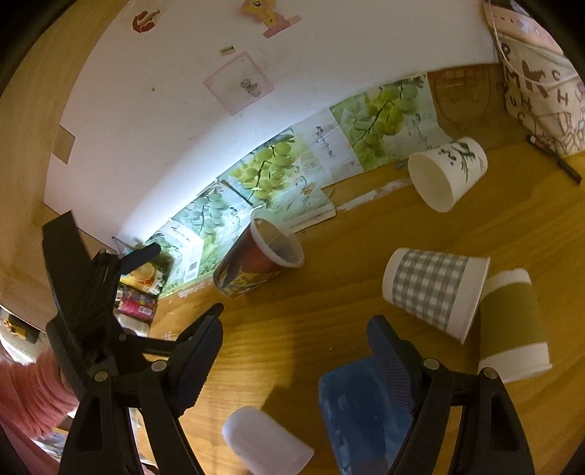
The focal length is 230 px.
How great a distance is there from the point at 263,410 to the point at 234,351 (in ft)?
0.314

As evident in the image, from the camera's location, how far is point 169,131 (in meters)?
0.263

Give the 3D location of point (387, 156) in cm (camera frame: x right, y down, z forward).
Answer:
(13.8, -15.3, 29.6)

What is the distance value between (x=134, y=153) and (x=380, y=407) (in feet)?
1.526

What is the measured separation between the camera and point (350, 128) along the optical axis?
0.931 feet

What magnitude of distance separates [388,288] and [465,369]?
0.359 feet

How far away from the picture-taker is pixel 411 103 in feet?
0.775

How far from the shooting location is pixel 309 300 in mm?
264

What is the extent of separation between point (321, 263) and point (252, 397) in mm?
194

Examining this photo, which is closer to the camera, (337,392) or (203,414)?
(337,392)

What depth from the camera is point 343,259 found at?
10.43 inches

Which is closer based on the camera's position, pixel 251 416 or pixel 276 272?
pixel 251 416

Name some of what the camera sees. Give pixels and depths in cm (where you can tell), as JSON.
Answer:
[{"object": "pale cup", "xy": [263, 445], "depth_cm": 15.3}, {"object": "blue cup", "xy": [358, 413], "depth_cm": 12.9}, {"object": "checked cup", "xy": [431, 288], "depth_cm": 13.9}, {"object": "white cup", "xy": [449, 171], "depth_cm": 16.7}, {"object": "olive cup", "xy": [512, 322]}]

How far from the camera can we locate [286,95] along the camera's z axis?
0.790 ft

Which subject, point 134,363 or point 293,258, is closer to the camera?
point 134,363

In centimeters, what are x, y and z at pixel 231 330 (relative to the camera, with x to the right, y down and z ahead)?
(-9.6, 10.8, 31.3)

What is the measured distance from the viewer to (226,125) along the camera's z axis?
273 mm

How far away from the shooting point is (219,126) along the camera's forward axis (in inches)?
10.72
